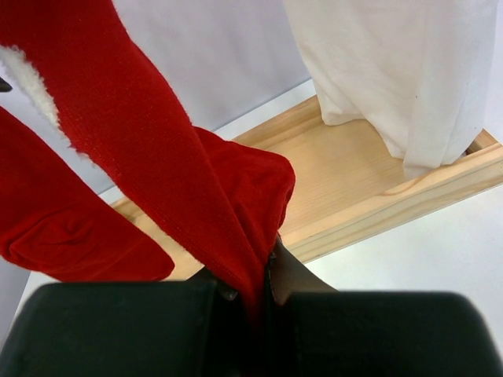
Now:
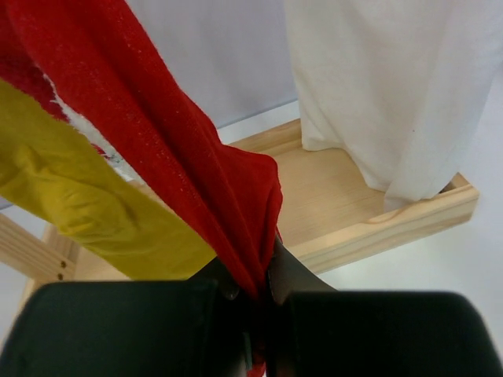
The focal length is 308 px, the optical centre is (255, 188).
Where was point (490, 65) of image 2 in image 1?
[479, 17]
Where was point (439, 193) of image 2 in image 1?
[462, 156]
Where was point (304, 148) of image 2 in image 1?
[326, 123]
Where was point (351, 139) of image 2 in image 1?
[368, 109]
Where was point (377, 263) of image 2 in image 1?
[401, 234]
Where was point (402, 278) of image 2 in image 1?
[427, 248]
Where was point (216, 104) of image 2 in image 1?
[239, 89]
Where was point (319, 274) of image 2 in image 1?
[342, 249]
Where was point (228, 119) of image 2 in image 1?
[253, 103]
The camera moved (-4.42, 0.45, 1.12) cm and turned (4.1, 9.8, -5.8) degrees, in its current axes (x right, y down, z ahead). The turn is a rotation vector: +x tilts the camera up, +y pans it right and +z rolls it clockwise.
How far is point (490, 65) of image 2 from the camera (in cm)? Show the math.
Same point in image 1: (479, 17)
Lens distortion: small
Corrected for the turn = (479, 17) rotated by (-4.1, -9.8, 5.8) degrees = (414, 78)
Disparity in x = 414 - 490 = -76 px
Pixels from centre = 414 - 255 = 159 px
Depth = (focal length · move right - pixels from centre · move ahead) / disparity = (308 · (-4.42) - 159 · 1.12) / (-76) = (-1361.36 - 178.08) / (-76) = -1539.44 / (-76) = 20.3 cm
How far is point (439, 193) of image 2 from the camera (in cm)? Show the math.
Same point in image 1: (462, 156)
Lens distortion: small
Corrected for the turn = (462, 156) rotated by (-4.1, -9.8, 5.8) degrees = (393, 197)
Disparity in x = 393 - 439 = -46 px
Pixels from centre = 393 - 255 = 138 px
Depth = (focal length · move right - pixels from centre · move ahead) / disparity = (308 · (-4.42) - 138 · 1.12) / (-46) = (-1361.36 - 154.56) / (-46) = -1515.92 / (-46) = 33.0 cm
